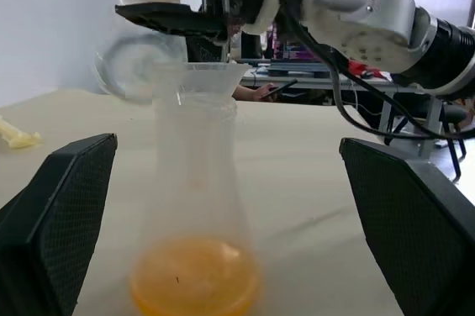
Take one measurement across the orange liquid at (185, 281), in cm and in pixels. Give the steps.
Actual span ≈ 8.7 cm
Edge pixels: (130, 281), (259, 281)
Span in pixels = 259 - 130 = 129 px
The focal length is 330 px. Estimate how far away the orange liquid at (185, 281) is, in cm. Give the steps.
Depth = focal length × actual span / span in pixels = 330 × 8.7 / 129 = 22.3 cm
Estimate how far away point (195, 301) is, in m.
0.206
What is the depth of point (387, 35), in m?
0.272
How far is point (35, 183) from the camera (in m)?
0.066
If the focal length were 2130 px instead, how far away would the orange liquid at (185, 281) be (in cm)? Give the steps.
Depth = focal length × actual span / span in pixels = 2130 × 8.7 / 129 = 143.7 cm
